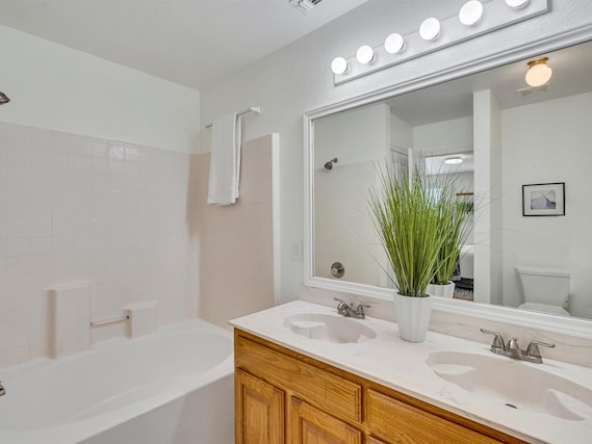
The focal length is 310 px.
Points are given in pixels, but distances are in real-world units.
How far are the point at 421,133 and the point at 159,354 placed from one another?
7.38ft

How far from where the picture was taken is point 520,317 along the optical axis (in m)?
1.13

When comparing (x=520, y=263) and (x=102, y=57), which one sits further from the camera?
(x=102, y=57)

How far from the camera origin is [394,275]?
137 centimetres

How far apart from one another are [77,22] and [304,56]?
1.28m

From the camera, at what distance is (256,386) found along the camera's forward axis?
1.36m

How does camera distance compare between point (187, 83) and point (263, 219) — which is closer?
point (263, 219)

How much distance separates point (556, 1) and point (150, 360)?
2844 mm

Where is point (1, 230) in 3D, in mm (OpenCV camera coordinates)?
(-1659, 47, 1709)

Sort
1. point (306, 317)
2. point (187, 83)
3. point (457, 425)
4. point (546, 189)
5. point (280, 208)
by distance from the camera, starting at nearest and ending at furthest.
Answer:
point (457, 425)
point (546, 189)
point (306, 317)
point (280, 208)
point (187, 83)

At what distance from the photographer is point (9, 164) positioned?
5.69ft

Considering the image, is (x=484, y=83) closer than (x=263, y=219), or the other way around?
(x=484, y=83)

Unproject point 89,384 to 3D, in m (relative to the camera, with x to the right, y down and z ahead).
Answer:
(-1.29, 1.01, 1.91)

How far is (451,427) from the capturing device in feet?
2.72

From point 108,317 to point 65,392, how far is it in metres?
0.47

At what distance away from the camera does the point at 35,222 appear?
1.83 m

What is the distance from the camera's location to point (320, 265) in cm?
180

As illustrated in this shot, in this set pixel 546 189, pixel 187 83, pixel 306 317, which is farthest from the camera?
pixel 187 83

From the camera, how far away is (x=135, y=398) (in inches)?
79.9

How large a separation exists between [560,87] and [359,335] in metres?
1.22

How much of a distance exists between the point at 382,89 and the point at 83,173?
1918 mm

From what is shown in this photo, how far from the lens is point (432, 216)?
47.6 inches

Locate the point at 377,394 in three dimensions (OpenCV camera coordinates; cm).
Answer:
(25, 54, 98)
